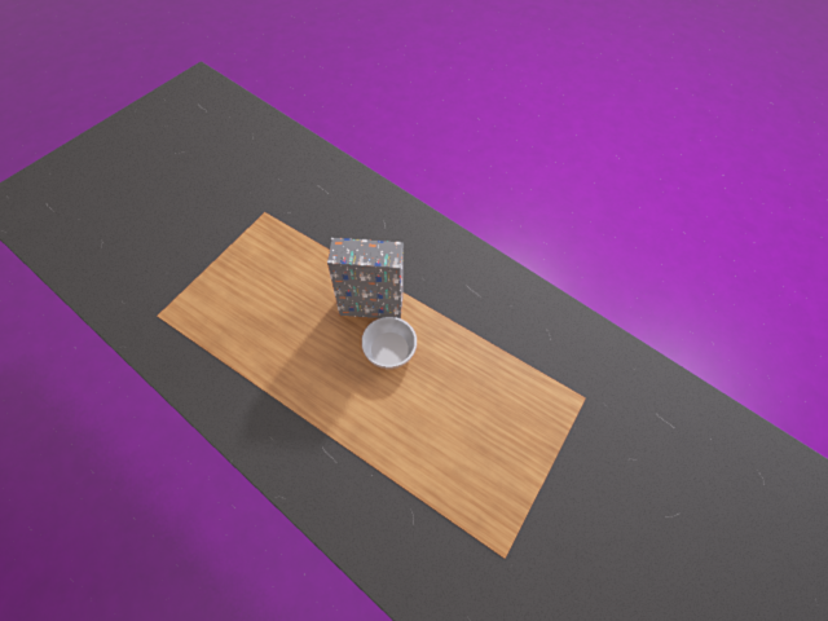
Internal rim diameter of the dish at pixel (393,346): 3 inches
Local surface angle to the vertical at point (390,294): 0 degrees
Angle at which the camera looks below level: 61 degrees
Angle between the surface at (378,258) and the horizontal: 0 degrees
